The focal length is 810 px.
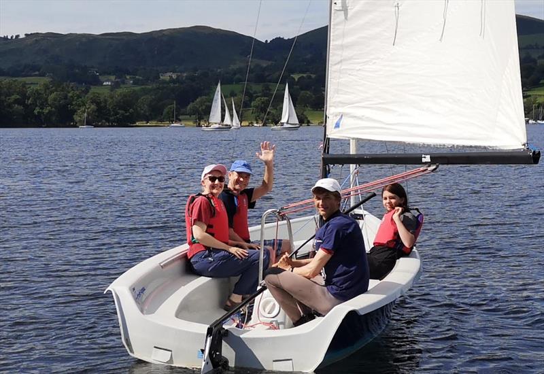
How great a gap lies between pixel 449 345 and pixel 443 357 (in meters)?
0.44

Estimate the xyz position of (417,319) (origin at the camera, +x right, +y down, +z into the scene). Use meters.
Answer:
(1.99, 1.81, 11.05)

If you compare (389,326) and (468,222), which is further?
(468,222)

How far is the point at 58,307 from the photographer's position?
11781 millimetres

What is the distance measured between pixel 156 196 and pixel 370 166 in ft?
49.1

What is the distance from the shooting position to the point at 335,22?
34.2 ft

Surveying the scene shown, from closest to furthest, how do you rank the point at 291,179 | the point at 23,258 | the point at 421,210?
the point at 23,258
the point at 421,210
the point at 291,179

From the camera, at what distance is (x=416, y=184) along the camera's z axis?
3050 cm

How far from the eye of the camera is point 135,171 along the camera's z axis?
39.4 metres

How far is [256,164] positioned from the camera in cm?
4709

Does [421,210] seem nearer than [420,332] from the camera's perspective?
No

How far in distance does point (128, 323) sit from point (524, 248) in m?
10.2

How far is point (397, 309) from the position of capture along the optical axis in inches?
453

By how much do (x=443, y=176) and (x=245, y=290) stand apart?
26.4 meters

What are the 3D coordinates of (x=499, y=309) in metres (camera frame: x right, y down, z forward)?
(3.22, 1.74, 11.45)

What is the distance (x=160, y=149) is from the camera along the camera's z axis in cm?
6481

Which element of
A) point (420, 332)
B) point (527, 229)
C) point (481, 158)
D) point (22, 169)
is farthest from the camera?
point (22, 169)

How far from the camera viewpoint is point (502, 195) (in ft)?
86.9

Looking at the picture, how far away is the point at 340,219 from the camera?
7836 millimetres

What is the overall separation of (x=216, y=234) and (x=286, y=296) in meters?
1.48

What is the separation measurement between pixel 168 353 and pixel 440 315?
186 inches

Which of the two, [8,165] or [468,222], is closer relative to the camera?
[468,222]

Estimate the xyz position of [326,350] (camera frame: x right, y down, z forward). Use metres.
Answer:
(0.52, 1.55, 7.65)
